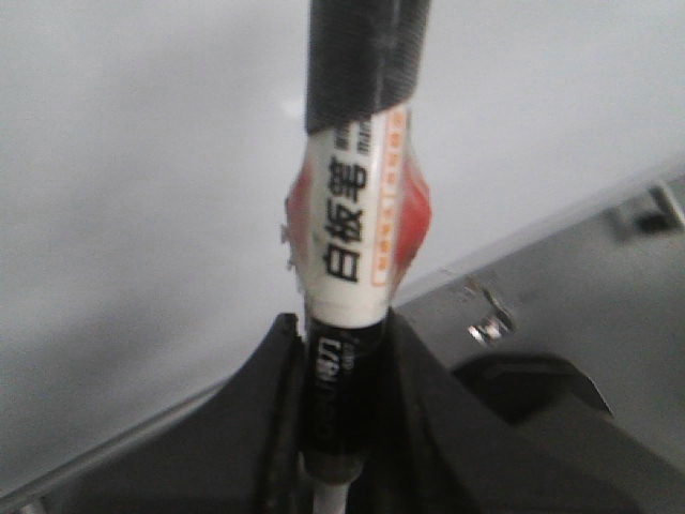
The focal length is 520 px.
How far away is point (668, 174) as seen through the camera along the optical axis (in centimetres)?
37.3

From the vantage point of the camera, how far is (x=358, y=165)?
8.1 centimetres

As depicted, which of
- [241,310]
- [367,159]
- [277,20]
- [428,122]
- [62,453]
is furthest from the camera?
[62,453]

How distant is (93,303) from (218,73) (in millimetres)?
125

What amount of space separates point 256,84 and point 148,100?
0.039 metres

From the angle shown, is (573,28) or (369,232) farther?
(573,28)

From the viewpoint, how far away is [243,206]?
0.779 feet

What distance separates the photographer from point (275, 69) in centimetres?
19.6

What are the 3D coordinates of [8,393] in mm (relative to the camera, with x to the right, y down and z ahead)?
(-165, 79, 259)

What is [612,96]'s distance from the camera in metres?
0.279

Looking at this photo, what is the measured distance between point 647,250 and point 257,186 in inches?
40.85

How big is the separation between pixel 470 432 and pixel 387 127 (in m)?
0.045

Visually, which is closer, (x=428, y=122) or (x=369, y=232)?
(x=369, y=232)

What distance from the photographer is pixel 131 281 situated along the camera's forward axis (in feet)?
0.794

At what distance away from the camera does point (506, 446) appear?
0.217ft

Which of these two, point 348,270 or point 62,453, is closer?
point 348,270

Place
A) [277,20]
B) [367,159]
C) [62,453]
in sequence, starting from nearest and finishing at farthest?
[367,159] < [277,20] < [62,453]

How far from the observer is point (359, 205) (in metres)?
0.084

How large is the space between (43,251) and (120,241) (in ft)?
0.093

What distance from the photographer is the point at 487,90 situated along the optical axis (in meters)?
0.243

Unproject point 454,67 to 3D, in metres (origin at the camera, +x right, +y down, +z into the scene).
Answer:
(0.048, -0.071, 0.226)

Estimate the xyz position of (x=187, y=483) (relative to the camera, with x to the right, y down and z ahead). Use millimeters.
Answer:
(-16, 26, 54)

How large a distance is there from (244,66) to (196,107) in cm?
2.4
